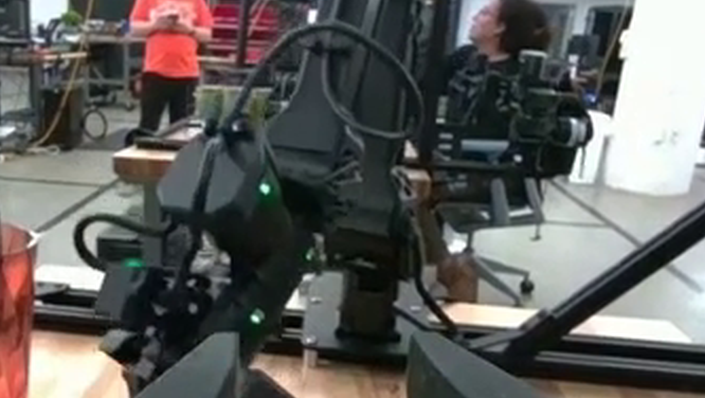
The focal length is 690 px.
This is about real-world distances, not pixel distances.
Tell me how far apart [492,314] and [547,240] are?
3172 mm

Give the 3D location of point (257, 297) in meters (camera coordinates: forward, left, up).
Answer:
(0.436, 0.062, -0.064)

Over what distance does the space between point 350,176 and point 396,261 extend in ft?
0.598

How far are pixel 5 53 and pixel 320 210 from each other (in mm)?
5328

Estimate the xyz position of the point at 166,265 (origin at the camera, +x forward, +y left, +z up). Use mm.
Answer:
(400, 112, -40)

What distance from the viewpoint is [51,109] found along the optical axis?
5193 mm

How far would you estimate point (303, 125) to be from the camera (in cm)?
49.4

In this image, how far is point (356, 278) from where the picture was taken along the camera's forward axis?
0.649 m

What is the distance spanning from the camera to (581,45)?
5201mm

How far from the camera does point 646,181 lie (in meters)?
4.977

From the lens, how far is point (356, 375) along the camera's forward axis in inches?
24.49

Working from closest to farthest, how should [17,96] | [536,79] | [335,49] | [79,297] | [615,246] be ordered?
[335,49] < [79,297] < [536,79] < [615,246] < [17,96]

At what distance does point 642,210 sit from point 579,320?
4.310 m

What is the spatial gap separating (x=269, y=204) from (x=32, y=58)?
526.5 cm

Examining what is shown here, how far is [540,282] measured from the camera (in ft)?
10.321

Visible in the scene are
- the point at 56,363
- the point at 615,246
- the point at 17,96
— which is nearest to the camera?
the point at 56,363

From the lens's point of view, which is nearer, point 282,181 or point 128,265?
point 128,265

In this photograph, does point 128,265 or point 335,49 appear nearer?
point 128,265

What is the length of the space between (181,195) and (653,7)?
4969 mm

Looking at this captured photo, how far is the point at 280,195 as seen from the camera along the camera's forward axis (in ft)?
1.408

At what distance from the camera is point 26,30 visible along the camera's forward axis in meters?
5.023

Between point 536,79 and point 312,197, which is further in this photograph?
point 536,79

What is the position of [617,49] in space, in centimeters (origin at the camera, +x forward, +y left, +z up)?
(520.4, -185.3, 104.8)
